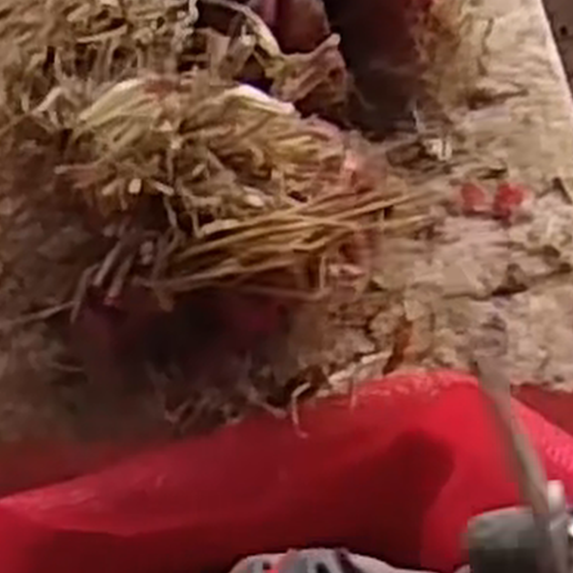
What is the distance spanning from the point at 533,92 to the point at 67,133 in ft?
0.864

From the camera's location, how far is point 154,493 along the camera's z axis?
49.8 cm

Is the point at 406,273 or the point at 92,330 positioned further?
the point at 406,273

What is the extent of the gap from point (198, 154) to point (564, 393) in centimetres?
21.0

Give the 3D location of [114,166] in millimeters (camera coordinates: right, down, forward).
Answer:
(-72, -50, 484)

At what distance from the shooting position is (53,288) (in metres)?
0.572

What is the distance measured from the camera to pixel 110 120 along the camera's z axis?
1.642ft

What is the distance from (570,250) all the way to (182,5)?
0.223 meters

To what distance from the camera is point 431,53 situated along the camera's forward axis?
609 millimetres

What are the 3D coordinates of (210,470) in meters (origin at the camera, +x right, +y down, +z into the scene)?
(-0.033, 0.079, 0.505)

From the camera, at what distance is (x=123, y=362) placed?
1.701 ft

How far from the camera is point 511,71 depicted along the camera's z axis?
2.100ft

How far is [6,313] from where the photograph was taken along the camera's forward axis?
0.565m

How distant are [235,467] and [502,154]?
0.742 ft

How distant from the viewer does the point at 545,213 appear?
0.599 meters

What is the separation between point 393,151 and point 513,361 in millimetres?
125

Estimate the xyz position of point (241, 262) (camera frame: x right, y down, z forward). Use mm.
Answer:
(-18, -10, 471)

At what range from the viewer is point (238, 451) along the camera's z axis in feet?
1.670

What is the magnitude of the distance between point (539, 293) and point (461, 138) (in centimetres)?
9.5
